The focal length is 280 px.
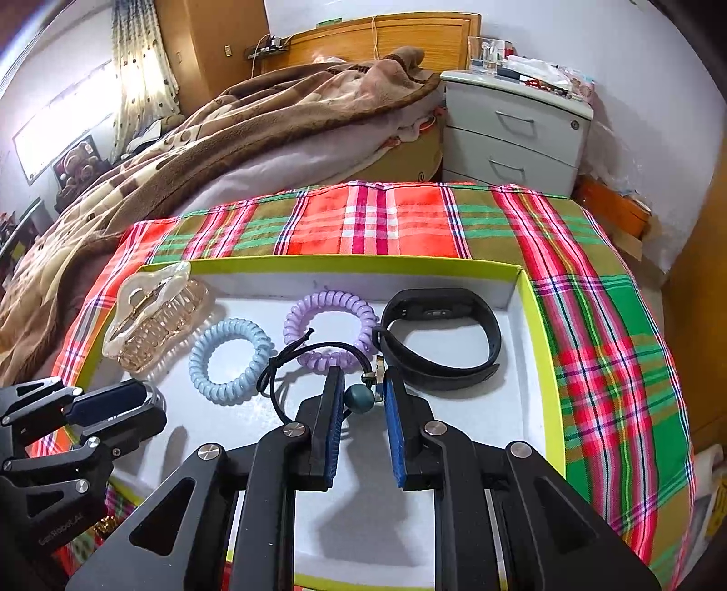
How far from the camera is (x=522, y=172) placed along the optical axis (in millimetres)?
583

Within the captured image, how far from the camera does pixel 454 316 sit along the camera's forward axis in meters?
0.149

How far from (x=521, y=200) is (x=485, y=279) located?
0.486 ft

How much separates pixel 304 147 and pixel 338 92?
0.492 m

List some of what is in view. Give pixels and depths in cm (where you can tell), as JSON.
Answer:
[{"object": "black wristband", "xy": [440, 337], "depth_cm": 14.7}, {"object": "brown blanket", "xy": [227, 122], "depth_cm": 70.6}, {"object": "blue coil tie", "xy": [229, 360]}, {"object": "grey nightstand", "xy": [513, 131], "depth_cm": 52.3}, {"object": "black cord tie", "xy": [278, 361]}, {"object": "purple coil tie", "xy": [330, 327]}]

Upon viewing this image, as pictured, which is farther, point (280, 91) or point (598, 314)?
point (280, 91)

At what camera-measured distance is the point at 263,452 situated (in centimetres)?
6.7

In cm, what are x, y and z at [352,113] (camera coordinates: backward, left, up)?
(-46.0, 1.8, 38.0)

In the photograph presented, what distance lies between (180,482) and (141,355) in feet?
0.439

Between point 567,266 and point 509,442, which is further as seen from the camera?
point 567,266

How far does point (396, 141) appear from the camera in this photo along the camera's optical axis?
0.604 metres

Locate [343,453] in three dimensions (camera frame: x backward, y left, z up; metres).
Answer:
(-0.115, 0.008, -0.067)

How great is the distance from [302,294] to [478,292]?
10.4 cm

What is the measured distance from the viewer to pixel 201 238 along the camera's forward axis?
0.774 ft

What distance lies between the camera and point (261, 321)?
0.543ft

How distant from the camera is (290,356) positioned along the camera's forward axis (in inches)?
5.37

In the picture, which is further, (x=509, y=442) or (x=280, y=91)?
(x=280, y=91)

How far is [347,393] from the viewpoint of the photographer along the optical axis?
0.404 feet
